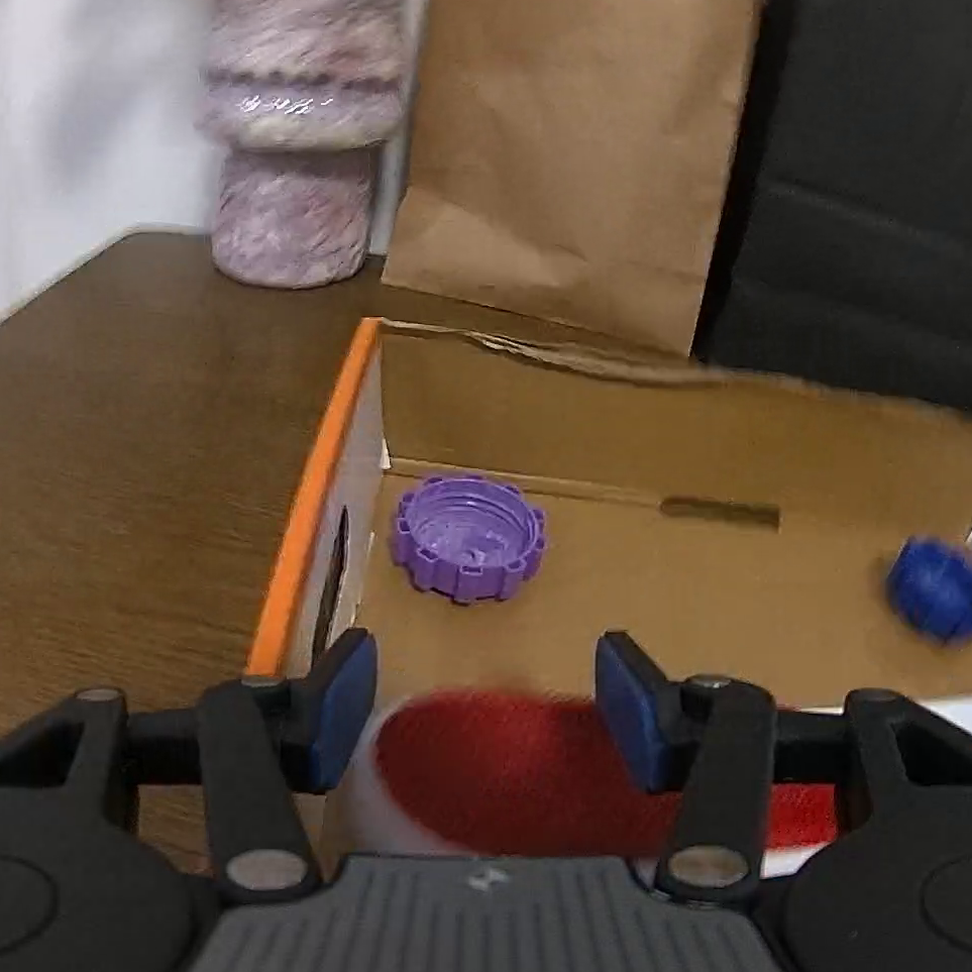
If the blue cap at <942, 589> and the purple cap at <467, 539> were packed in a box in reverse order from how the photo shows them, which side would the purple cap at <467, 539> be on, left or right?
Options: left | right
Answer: right
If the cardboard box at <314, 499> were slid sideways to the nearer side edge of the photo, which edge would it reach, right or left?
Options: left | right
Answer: left
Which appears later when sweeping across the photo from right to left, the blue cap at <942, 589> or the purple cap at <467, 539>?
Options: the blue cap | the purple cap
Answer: the purple cap
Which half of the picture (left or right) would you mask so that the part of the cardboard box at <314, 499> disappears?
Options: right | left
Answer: left
